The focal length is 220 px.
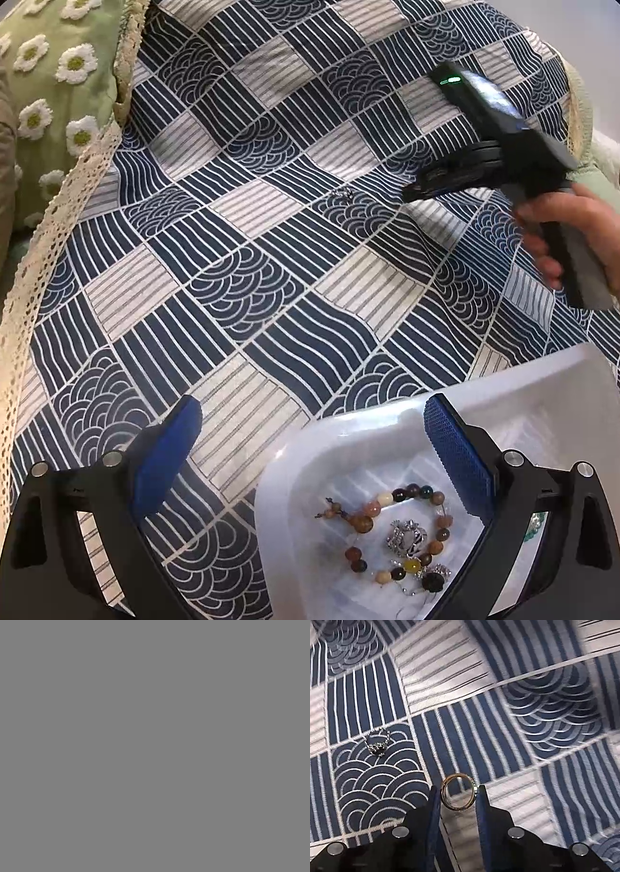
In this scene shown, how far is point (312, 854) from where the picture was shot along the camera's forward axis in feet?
0.410

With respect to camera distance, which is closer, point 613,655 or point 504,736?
point 613,655

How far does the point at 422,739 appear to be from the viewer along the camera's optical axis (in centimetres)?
15.9

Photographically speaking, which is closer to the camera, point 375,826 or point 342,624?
point 375,826

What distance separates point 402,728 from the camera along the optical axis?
0.531 feet

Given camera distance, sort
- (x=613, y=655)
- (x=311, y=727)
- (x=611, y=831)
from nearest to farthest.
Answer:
(x=613, y=655) → (x=611, y=831) → (x=311, y=727)

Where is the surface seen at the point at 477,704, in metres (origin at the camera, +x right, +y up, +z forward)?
(0.010, 0.032, 0.168)

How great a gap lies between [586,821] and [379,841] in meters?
0.141

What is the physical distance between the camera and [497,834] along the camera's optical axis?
3.15 inches

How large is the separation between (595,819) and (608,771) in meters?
0.040

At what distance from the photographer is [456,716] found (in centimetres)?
16.5

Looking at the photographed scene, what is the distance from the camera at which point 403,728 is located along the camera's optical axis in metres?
0.162

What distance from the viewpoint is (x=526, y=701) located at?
0.164 m

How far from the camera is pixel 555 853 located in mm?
67

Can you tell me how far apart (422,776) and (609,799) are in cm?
14.7

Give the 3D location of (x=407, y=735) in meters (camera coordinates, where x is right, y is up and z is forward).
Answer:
(-0.044, 0.008, 0.160)

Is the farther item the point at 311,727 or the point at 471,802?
the point at 311,727

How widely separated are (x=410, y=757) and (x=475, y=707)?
63 millimetres

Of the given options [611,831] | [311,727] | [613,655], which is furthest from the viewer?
[311,727]

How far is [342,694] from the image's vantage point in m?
0.173

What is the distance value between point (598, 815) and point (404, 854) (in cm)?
14.2

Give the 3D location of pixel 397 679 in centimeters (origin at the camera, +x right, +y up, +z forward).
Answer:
(-6.0, 5.9, 17.8)

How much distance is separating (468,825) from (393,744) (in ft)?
0.265
